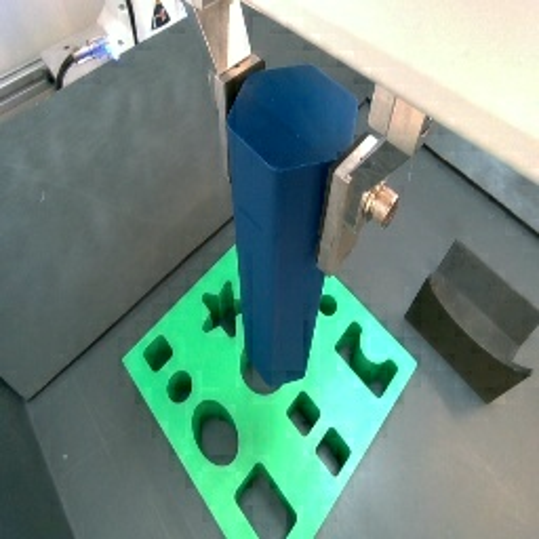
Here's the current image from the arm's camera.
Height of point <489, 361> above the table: 5.3 centimeters
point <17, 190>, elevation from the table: 13.5 centimeters
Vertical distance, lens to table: 39.0 centimeters
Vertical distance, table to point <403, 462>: 0.0 centimeters
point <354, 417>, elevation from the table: 5.0 centimeters
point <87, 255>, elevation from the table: 6.5 centimeters
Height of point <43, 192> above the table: 12.4 centimeters
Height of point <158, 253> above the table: 2.6 centimeters
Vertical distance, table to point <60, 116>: 16.1 centimeters
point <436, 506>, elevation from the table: 0.0 centimeters
